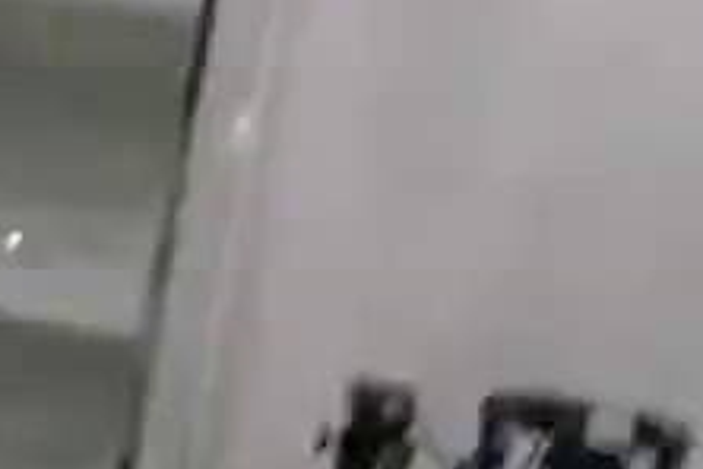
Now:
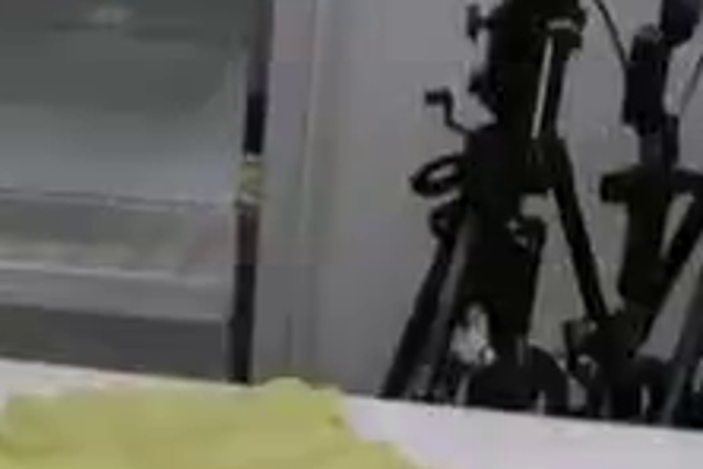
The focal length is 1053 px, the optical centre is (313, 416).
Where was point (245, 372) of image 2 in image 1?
out of view
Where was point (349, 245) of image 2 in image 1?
out of view
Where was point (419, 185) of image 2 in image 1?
out of view
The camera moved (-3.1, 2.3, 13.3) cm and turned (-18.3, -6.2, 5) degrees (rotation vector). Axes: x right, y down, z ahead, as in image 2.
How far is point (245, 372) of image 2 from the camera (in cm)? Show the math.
Match in image 1: out of view, so can't triangulate
Depth: about 91.1 cm
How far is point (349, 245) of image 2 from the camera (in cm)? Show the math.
Match in image 1: out of view, so can't triangulate
Depth: about 146.8 cm
